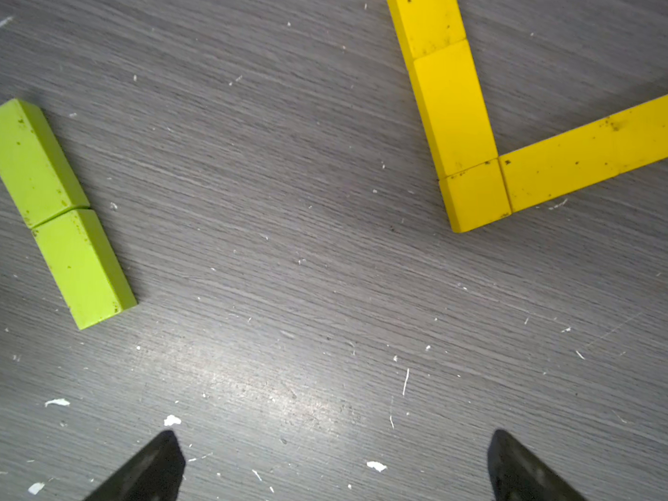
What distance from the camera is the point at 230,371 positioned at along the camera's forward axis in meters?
0.201

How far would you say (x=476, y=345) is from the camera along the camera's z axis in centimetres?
19.2

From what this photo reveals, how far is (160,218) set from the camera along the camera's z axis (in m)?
0.198

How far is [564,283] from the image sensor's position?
18.7 cm

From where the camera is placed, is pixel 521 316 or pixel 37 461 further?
pixel 37 461

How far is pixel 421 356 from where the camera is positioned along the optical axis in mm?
194

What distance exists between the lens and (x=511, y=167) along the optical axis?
171 millimetres

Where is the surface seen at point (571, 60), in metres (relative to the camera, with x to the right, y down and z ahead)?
(0.135, -0.100, 0.180)

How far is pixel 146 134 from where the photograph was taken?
195mm

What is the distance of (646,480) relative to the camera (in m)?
0.191

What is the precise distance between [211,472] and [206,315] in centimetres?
10.0

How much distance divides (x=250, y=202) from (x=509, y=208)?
149mm

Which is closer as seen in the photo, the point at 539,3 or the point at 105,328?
the point at 539,3

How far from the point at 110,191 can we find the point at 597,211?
29.3 centimetres

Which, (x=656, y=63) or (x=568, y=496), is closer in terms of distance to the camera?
(x=568, y=496)

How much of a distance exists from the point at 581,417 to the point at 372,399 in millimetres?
132

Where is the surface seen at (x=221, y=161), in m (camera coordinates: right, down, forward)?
(-0.067, -0.049, 0.194)
